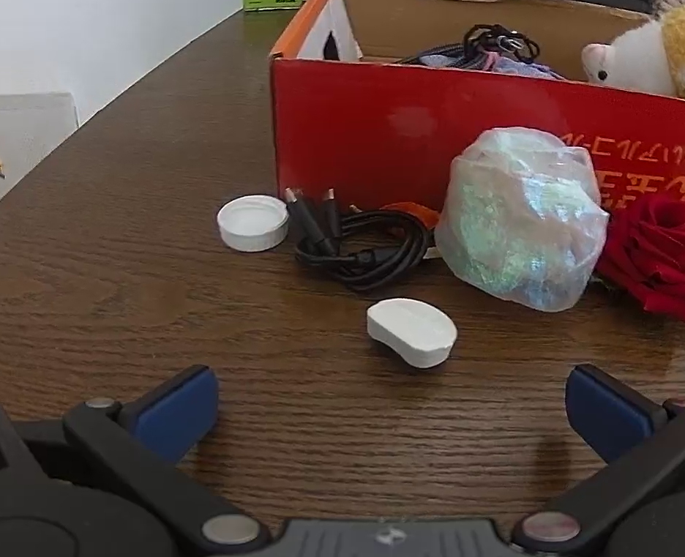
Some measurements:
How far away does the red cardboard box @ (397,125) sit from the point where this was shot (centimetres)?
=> Around 20.8 centimetres.
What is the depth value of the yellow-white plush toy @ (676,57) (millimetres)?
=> Around 278 millimetres.
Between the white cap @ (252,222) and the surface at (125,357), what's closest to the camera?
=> The surface at (125,357).
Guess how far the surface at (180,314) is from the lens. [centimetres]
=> Around 19.5 centimetres.
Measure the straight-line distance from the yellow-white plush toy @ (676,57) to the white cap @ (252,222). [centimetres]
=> Around 27.8 centimetres.
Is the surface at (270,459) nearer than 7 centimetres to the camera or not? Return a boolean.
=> False
